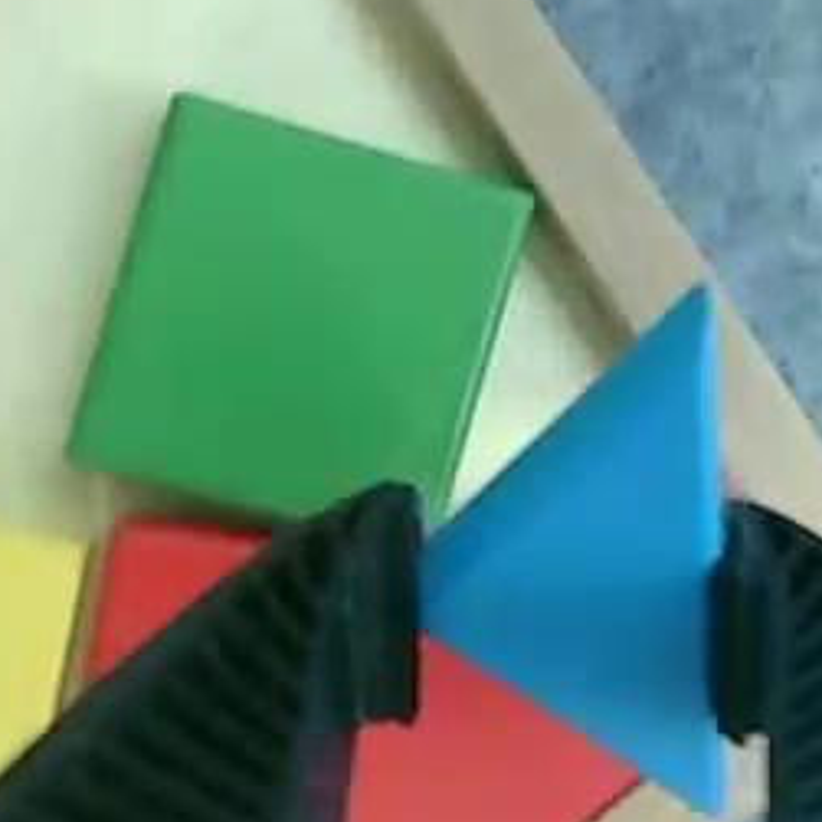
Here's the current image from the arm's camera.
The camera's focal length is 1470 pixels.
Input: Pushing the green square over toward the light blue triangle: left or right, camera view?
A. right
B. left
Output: A. right
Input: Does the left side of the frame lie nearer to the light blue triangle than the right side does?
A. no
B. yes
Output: A. no
